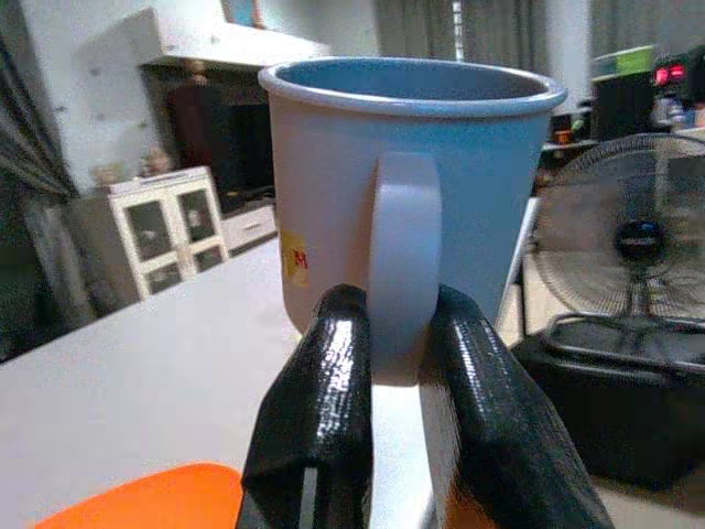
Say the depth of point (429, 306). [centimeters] 8.3 cm
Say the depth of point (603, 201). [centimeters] 94.5 cm
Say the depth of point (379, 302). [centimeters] 8.4 cm
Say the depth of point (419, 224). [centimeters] 8.2 cm
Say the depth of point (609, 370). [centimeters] 100.0 cm
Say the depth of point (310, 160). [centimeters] 10.8 cm
